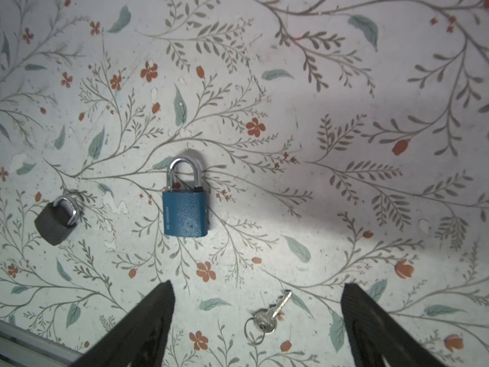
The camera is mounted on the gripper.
To line up with the blue padlock located at (184, 203), should the gripper slide right or left? Answer: Left
In camera-relative terms, what left/right, up/down and forward/back movement carries the blue padlock located at (184, 203) to the position of the small dark padlock located at (56, 220)? Report lengths in centimeters. Answer: 13.7 centimeters to the left / 2.0 centimeters down / 3.4 centimeters forward
quick one: does the small silver key located at (265, 319) move right or left to get to the small dark padlock located at (56, 220)? Answer: Left
Quick one: in the image, is the small silver key located at (265, 319) down or up from the blue padlock located at (184, 203)? Answer: Down
